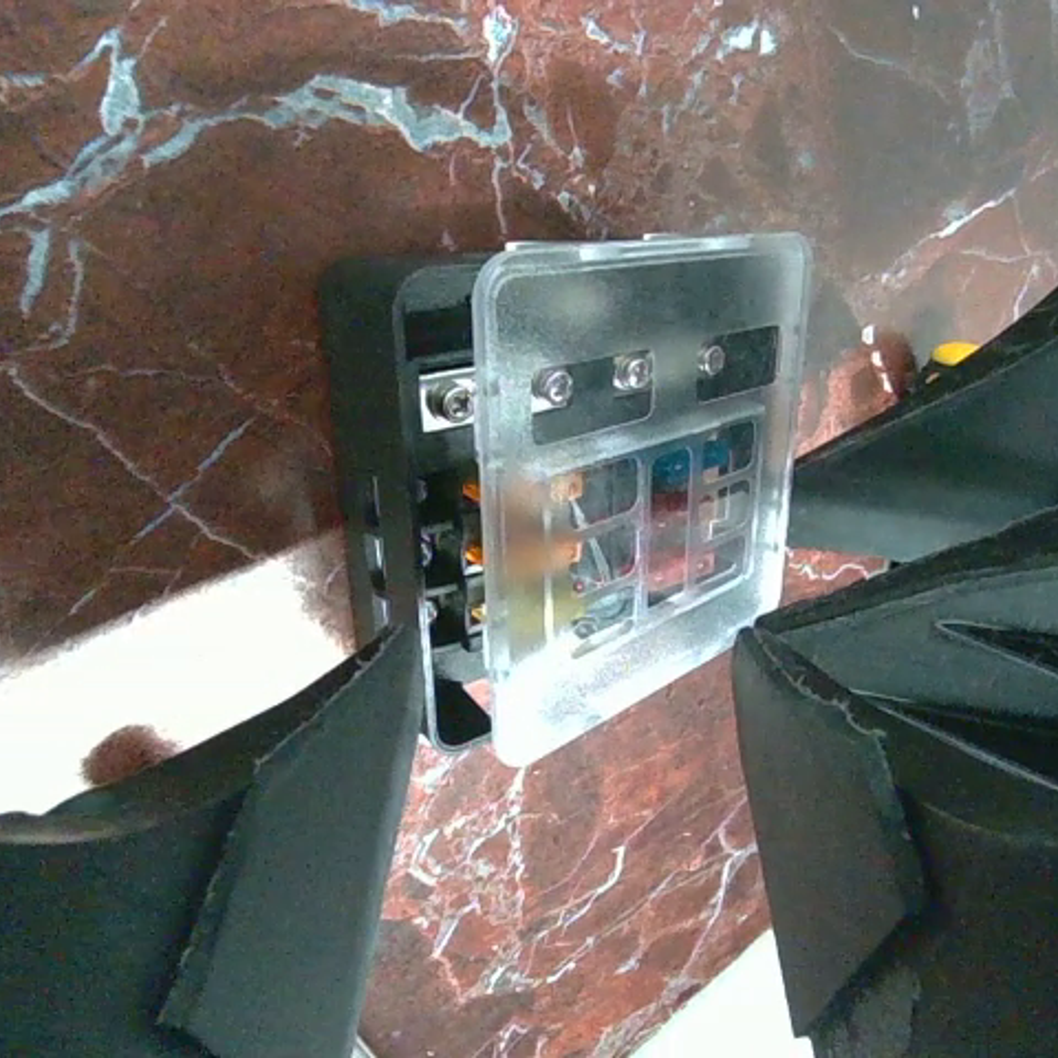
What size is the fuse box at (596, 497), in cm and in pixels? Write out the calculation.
True size: about 9.3 cm
Endpoints: (345, 520), (784, 480)
Apparent size = sqrt((784 - 345)^2 + (520 - 480)^2) = 441 px
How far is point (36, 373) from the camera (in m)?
0.130
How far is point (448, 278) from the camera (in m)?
0.133
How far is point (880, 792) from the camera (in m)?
0.078
